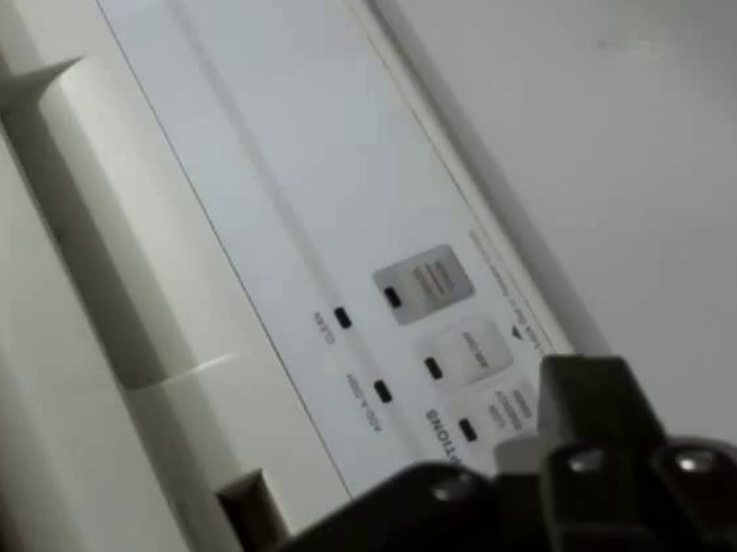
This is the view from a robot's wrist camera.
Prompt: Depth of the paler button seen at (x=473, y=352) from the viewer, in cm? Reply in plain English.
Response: The paler button seen at (x=473, y=352) is at a depth of 25.1cm.

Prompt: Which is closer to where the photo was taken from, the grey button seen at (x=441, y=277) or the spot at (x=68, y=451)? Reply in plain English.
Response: Weighing the grey button seen at (x=441, y=277) against the spot at (x=68, y=451) for camera distance, the nearer is the spot at (x=68, y=451).

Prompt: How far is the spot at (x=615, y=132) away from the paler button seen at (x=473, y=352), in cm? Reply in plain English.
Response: From the spot at (x=615, y=132) to the paler button seen at (x=473, y=352) it is 11.5cm.

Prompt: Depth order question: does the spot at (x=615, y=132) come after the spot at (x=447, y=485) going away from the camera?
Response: yes

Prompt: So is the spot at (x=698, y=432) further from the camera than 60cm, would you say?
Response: no

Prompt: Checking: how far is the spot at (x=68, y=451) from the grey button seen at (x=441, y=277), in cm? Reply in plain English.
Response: As the crow flies, the spot at (x=68, y=451) to the grey button seen at (x=441, y=277) is 10.7cm.

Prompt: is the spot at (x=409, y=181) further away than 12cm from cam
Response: yes

